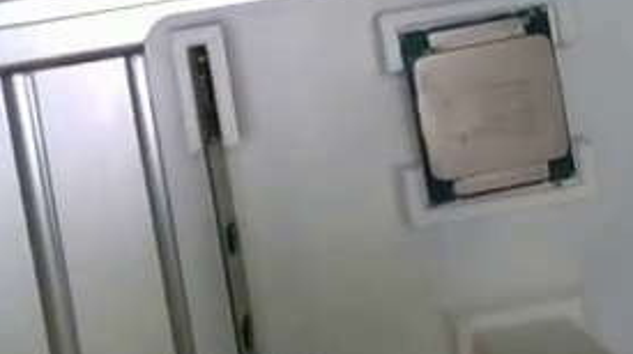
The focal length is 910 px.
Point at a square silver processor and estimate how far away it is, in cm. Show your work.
Pixel: (489, 95)
Opposite edges: (477, 27), (504, 187)
Size in the image = √((504 - 477)² + (187 - 27)²) = 162 px
Actual size ≈ 4.8 cm
Distance from the camera = focal length × actual size / size in the image = 910 × 4.8 / 162 = 27.0 cm
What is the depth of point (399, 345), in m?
0.278
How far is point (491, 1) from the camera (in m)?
0.268
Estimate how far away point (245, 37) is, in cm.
27.7
